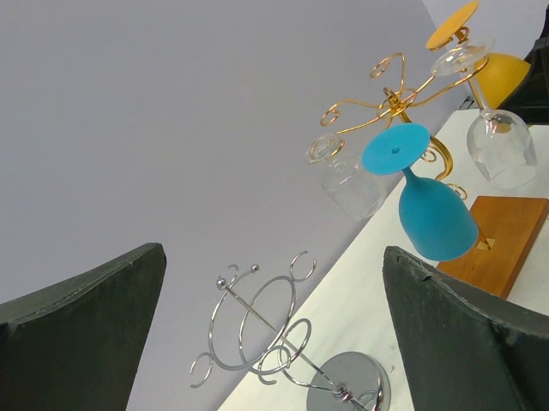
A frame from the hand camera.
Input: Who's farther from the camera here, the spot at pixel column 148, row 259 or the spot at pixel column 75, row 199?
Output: The spot at pixel column 75, row 199.
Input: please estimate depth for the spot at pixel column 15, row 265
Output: 56.3 centimetres.
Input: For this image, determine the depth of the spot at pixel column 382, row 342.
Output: 62.3 centimetres.
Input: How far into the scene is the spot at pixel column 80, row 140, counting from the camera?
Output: 57.7 centimetres.
